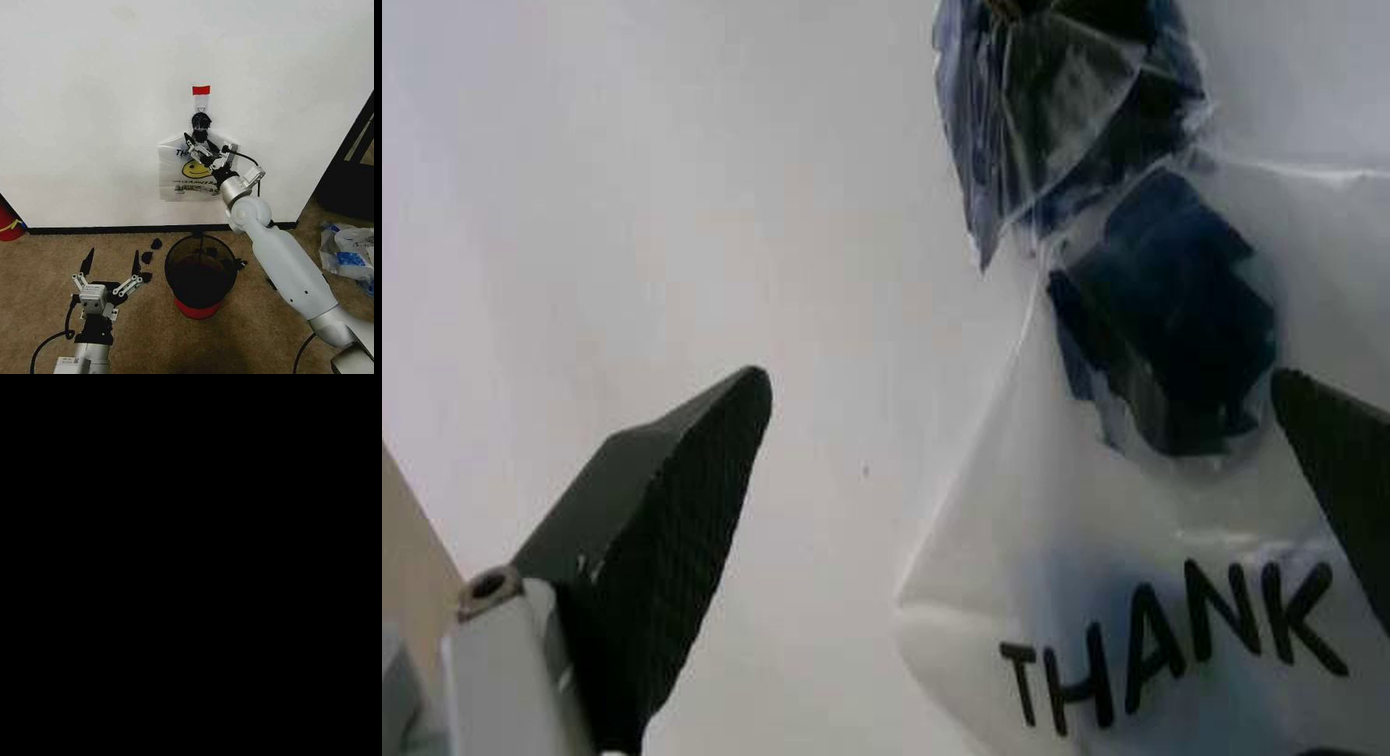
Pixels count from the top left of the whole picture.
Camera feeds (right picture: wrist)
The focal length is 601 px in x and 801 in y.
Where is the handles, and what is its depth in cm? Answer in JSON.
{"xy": [1083, 56], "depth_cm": 11.4}
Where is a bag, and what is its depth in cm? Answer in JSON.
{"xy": [1185, 556], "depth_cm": 14.6}
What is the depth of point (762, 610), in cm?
30.6
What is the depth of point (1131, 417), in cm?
14.3
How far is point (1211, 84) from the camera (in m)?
0.12
